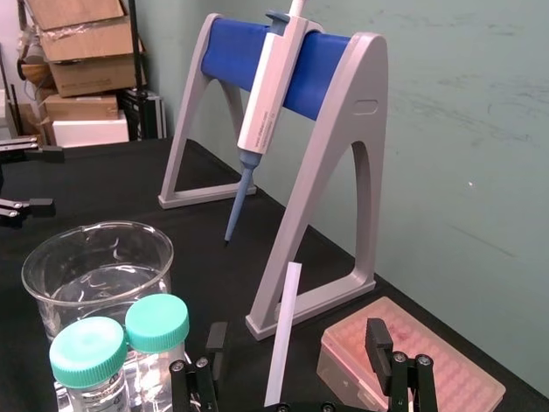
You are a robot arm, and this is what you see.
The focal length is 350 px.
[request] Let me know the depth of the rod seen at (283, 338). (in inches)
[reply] about 6.5 inches
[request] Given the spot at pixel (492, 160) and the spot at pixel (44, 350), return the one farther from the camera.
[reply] the spot at pixel (492, 160)
